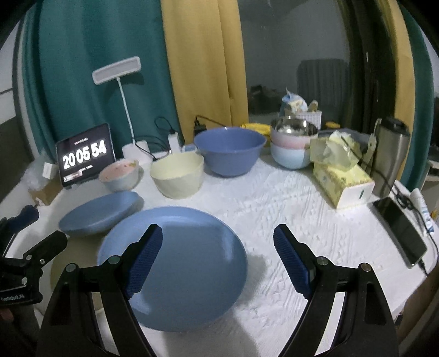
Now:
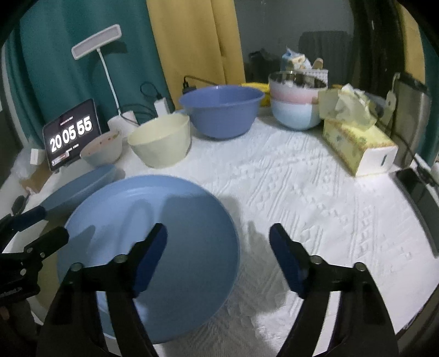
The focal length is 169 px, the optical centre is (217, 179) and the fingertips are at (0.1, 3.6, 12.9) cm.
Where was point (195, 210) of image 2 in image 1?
[212, 235]
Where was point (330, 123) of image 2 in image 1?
[319, 165]
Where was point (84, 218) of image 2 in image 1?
[115, 244]
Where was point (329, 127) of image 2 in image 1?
[317, 168]
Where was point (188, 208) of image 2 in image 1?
[205, 234]
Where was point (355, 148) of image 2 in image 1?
[337, 186]
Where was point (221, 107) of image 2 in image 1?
[231, 153]
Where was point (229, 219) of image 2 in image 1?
[238, 242]
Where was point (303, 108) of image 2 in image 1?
[297, 152]
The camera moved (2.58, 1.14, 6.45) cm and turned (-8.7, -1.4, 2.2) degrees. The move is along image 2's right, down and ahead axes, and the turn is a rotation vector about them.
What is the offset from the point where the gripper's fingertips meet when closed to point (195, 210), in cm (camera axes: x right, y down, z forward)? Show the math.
Match in image 1: (212, 235)
Lens distortion: small
With the camera's turn undone = (212, 235) rotated by (8.7, 1.4, -2.2) degrees = (218, 208)
Disparity in x = 218 - 195 = 23 px
Pixels from centre = 218 - 217 = 1 px
Depth = (focal length · move right - pixels from centre · move ahead) / disparity = (169 · 2.58 - 1 · 6.45) / 23 = (436.02 - 6.45) / 23 = 429.57 / 23 = 18.7 cm
Right of the camera = (x - centre x) · depth / focal length = (195 - 217) · 18.7 / 169 = -2.4 cm
Down from the camera = (y - centre y) · depth / focal length = (210 - 179) · 18.7 / 169 = 3.4 cm
Offset = (right, down, depth) - fingertips = (-2.4, 3.4, 18.7) - (0.1, 3.6, 12.9) = (-2.5, -0.2, 5.8) cm
Between the fingers? no
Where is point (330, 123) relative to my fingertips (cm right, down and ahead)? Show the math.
Match in image 1: (319, 165)
Lens distortion: too large to triangulate
Depth ≈ 22.7 cm
Right of the camera ≈ 19.1 cm
Down from the camera ≈ -9.3 cm
Offset = (right, down, depth) - fingertips = (19.1, -9.3, 22.7) - (0.1, 3.6, 12.9) = (19.0, -12.9, 9.8) cm
Between the fingers? no
